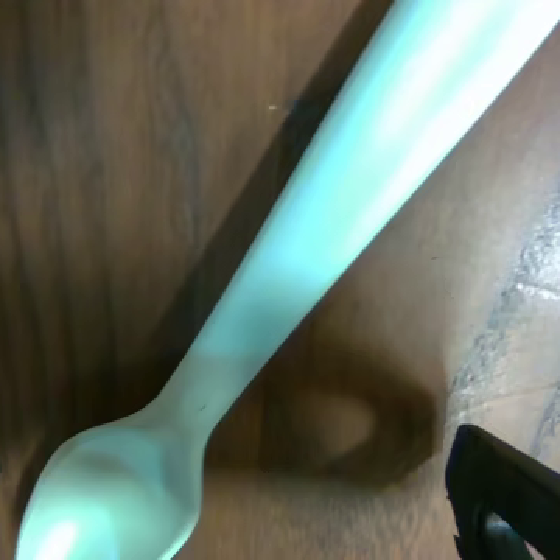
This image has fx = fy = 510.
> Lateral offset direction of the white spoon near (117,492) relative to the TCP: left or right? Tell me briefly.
For alignment with the white spoon near (117,492), the direction of travel is left.
